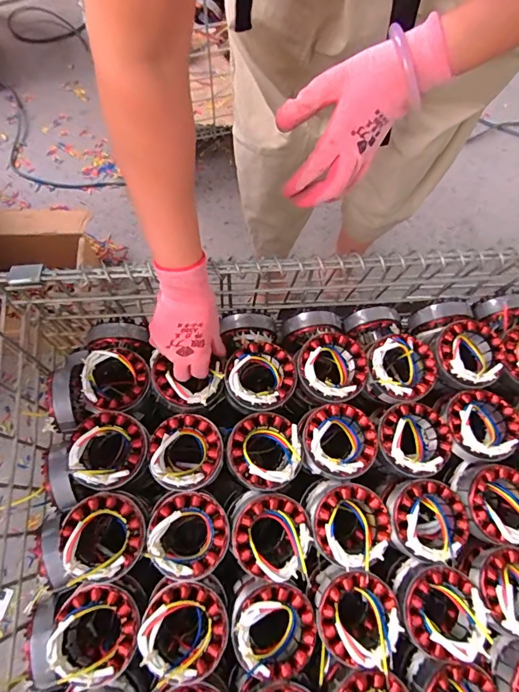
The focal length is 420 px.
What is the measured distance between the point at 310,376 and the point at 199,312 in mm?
151

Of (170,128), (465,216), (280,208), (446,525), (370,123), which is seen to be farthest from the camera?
(465,216)

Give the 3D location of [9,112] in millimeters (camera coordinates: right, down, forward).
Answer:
(-688, -643, 1149)

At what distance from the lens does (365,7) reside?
42.4 centimetres

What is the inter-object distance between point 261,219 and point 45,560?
0.58 metres

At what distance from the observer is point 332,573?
0.47m

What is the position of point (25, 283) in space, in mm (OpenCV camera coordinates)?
(-260, -69, 463)

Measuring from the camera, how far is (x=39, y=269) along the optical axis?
469 mm

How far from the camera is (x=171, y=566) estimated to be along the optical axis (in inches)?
16.97

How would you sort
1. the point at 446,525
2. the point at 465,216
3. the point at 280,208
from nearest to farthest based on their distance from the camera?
the point at 446,525, the point at 280,208, the point at 465,216

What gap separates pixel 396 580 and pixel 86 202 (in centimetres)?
105.2

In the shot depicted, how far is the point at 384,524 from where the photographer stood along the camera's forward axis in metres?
0.46

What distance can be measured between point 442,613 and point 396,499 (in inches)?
5.55

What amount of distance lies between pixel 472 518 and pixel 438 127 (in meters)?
0.49

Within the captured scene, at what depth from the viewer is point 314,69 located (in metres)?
0.49

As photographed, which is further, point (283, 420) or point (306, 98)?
point (283, 420)

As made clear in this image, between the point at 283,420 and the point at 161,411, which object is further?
the point at 161,411

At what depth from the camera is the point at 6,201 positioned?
104.9 centimetres

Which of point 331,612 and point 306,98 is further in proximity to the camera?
point 331,612

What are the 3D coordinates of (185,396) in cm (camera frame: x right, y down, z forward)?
(-8.4, 5.8, 47.8)

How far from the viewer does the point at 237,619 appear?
1.380 feet

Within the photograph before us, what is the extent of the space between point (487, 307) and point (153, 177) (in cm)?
48.7

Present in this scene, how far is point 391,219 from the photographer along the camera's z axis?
748 millimetres
